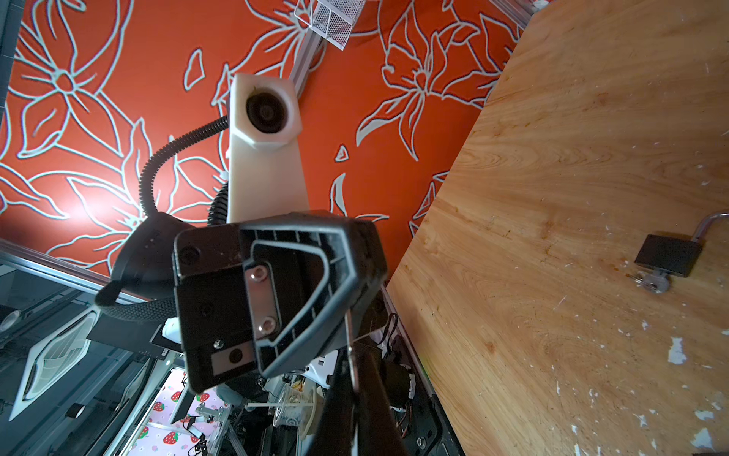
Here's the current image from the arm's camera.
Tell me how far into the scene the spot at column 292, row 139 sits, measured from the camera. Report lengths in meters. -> 0.142
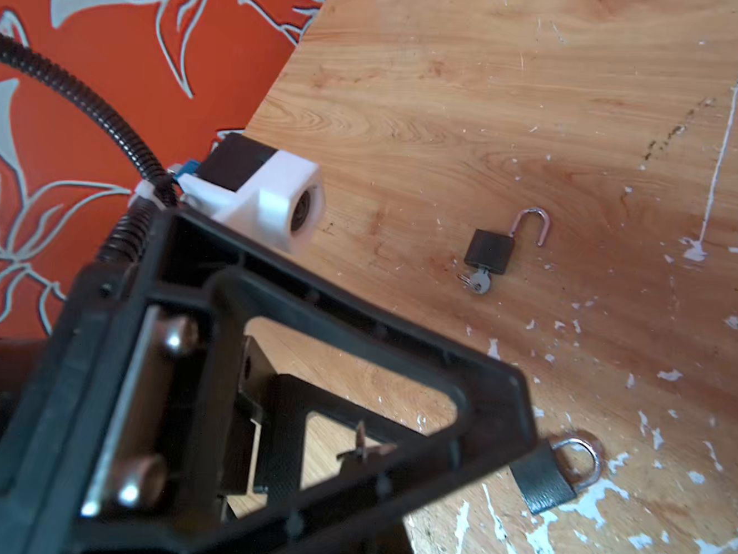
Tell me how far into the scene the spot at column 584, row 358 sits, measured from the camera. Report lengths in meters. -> 0.252
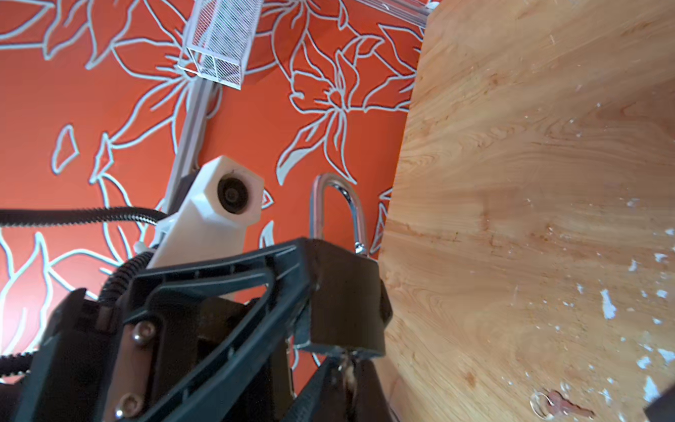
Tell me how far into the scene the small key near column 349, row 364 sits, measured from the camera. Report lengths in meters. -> 0.092
